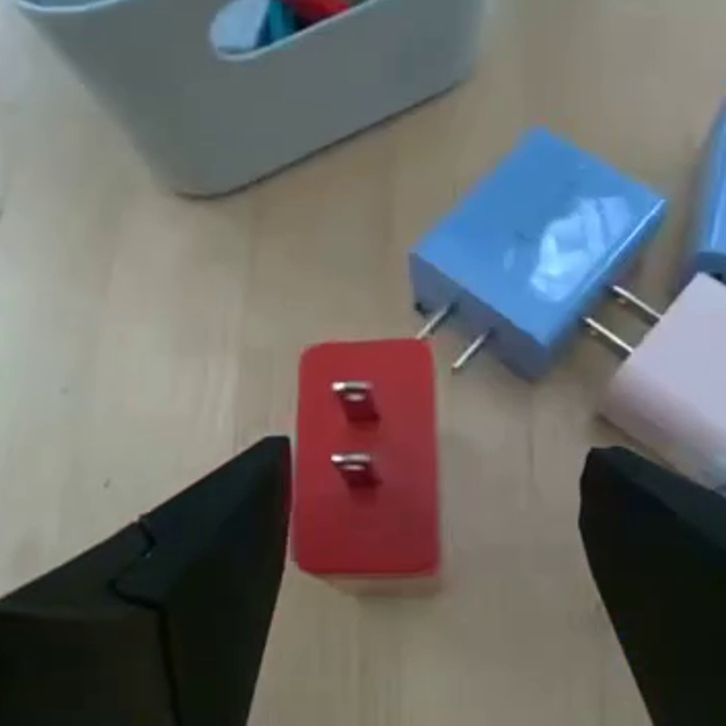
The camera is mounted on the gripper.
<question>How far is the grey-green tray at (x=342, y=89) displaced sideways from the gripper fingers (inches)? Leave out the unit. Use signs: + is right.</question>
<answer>-0.9</answer>
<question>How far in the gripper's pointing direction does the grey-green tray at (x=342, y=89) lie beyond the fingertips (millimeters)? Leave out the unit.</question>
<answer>125</answer>
